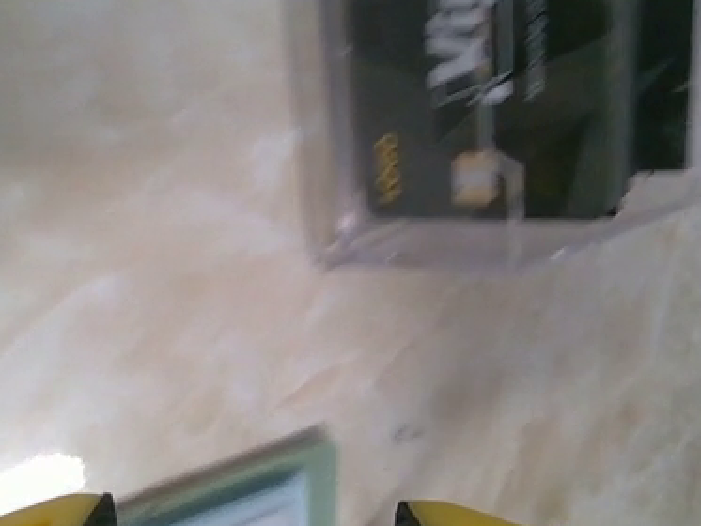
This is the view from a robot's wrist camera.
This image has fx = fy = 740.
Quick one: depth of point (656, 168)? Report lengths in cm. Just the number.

18.6

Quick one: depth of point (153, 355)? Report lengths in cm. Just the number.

15.6

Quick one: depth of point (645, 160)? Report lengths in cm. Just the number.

18.6

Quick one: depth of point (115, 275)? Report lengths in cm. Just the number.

14.5

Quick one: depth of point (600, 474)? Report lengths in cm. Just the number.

35.1

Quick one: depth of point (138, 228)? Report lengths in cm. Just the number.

14.7

